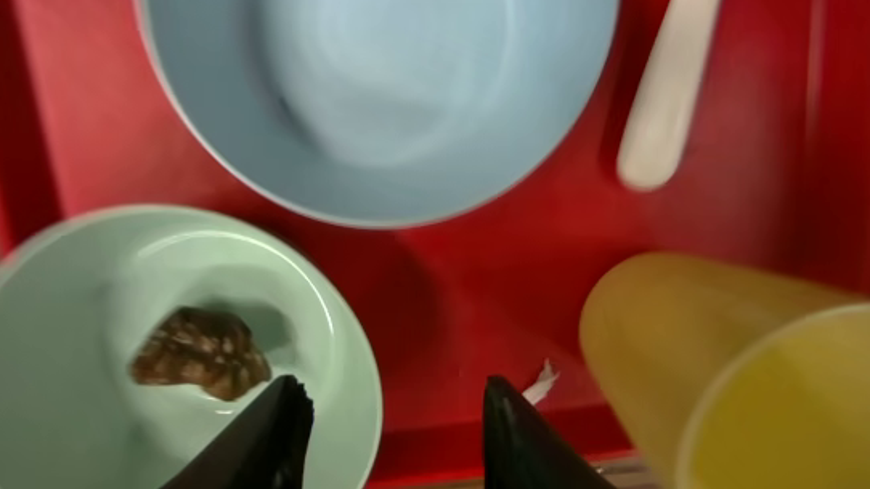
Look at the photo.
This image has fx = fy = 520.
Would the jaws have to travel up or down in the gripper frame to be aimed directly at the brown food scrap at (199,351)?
down
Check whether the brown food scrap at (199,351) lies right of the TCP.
no
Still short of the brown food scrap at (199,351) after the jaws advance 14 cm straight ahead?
no
